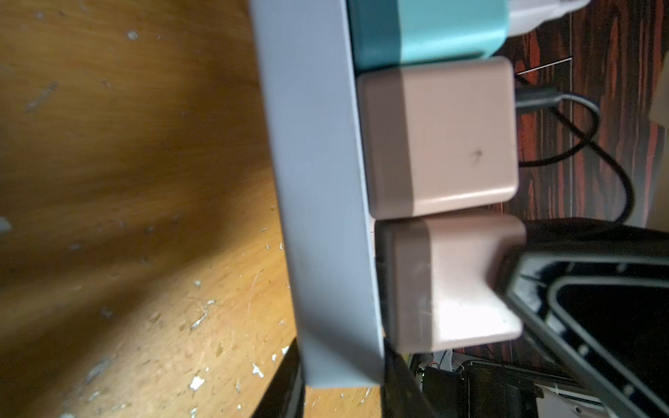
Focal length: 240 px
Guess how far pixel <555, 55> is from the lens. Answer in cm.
41 centimetres

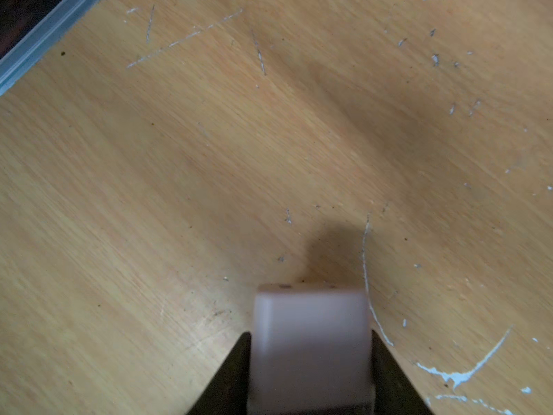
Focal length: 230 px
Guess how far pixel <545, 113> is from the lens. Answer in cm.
13 centimetres

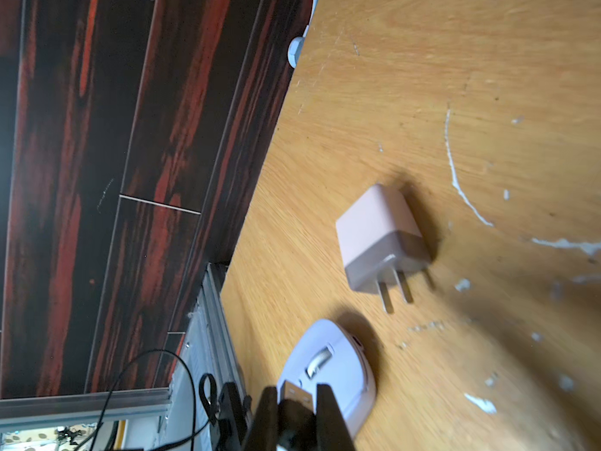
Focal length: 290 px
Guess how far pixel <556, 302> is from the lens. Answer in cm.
11 centimetres

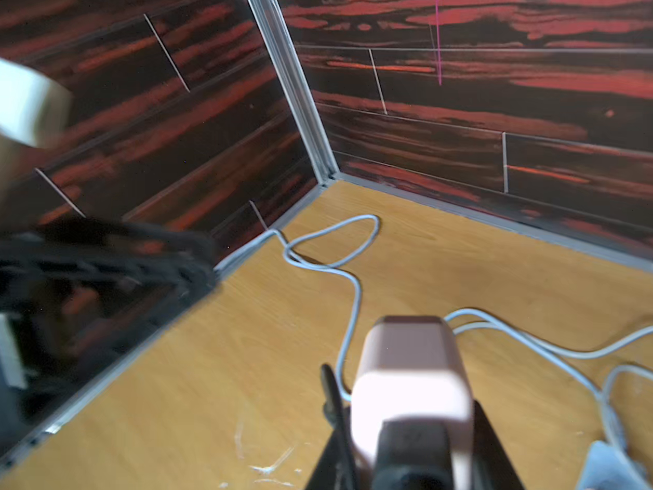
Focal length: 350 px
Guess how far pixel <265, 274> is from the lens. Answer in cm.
67 centimetres

